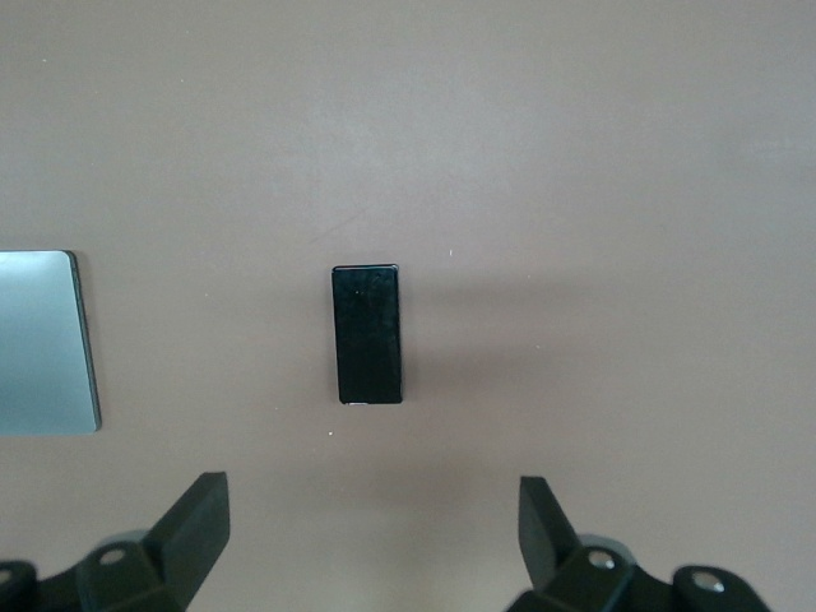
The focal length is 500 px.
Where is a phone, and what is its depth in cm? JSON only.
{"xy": [364, 290], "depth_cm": 53.5}
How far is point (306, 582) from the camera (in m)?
0.609
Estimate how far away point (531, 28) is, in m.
0.496
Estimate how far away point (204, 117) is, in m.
0.511
